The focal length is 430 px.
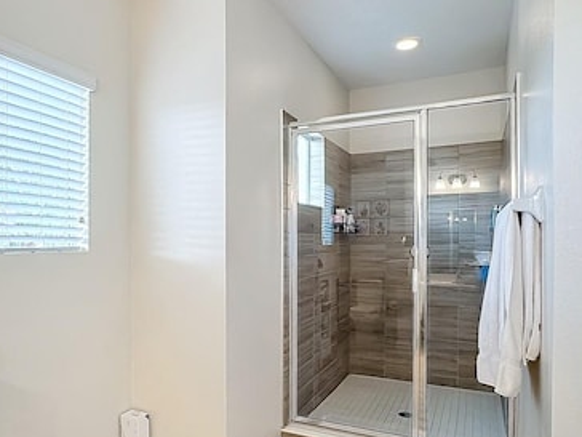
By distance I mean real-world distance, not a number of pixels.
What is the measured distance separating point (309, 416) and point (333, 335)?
734mm

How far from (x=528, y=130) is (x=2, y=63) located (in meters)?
2.32

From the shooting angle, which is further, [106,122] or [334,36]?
[334,36]

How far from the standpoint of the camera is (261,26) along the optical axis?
263 cm

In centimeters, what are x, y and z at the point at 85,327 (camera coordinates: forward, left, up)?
(207, 107, -56)

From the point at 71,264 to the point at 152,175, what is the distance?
2.17 feet

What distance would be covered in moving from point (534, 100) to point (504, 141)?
4.83 feet

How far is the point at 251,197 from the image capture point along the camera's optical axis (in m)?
2.48

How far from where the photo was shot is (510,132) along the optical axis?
2.72 meters

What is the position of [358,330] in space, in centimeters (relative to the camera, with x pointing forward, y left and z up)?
(370, -54, -96)

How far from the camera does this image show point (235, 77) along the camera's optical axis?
2.30m

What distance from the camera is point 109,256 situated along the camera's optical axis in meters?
2.24

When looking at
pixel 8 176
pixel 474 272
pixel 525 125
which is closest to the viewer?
pixel 8 176

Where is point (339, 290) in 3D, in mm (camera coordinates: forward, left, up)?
(3566, -370, -596)

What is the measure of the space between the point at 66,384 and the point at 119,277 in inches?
24.0

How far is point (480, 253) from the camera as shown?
343 cm

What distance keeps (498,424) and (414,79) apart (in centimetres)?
301

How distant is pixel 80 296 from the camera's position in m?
2.04

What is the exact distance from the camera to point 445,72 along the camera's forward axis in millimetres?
4165

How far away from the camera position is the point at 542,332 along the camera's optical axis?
161cm

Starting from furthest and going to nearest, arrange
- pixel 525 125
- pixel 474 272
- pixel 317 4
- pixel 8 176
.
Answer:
pixel 474 272 → pixel 317 4 → pixel 525 125 → pixel 8 176

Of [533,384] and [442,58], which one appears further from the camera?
[442,58]

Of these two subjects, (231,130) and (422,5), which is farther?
(422,5)
